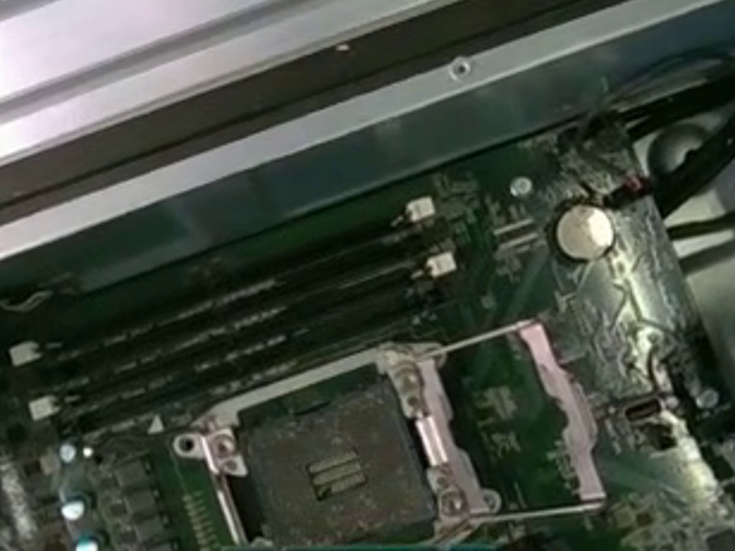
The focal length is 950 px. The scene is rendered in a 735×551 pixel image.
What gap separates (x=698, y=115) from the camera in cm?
37.4

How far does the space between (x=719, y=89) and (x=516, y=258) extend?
0.351 feet

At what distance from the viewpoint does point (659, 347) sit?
1.144ft

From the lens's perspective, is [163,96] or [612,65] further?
[163,96]

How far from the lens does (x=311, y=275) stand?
13.48 inches

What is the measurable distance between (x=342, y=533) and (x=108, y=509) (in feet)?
0.276

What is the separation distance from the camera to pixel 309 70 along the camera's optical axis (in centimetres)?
19.9

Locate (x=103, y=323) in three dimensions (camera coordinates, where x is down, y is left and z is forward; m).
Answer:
(0.017, 0.096, 0.338)

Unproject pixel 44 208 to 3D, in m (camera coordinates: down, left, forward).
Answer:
(-0.014, 0.068, 0.195)

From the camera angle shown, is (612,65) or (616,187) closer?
(612,65)

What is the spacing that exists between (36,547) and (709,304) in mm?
264

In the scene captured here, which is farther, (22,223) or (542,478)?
(542,478)

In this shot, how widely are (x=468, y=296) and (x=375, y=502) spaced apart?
0.081 meters

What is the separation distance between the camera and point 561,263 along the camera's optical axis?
0.349 meters

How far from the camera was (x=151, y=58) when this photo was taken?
364 millimetres

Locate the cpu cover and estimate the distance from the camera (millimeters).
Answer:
(523, 413), 344 millimeters

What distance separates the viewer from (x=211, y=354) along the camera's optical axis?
339 mm

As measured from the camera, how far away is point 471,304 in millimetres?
346
